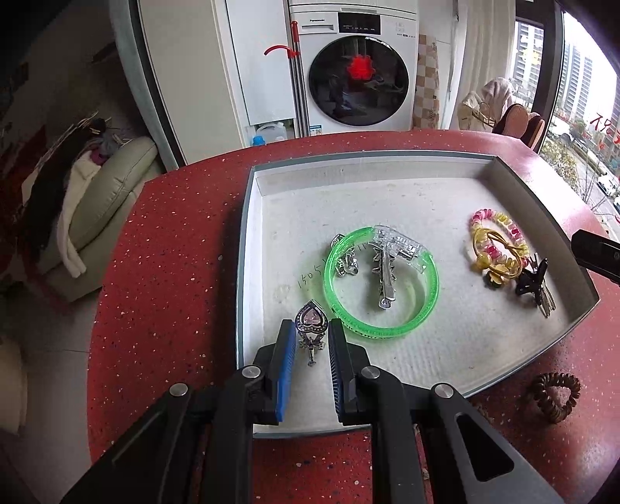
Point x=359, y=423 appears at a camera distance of 2.6 inches.
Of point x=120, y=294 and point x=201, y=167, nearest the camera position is point x=120, y=294.
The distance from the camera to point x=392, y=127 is 42.8 inches.
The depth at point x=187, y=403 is 2.4 inches.
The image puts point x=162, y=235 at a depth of 8.6 inches.
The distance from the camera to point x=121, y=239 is 8.8 inches.
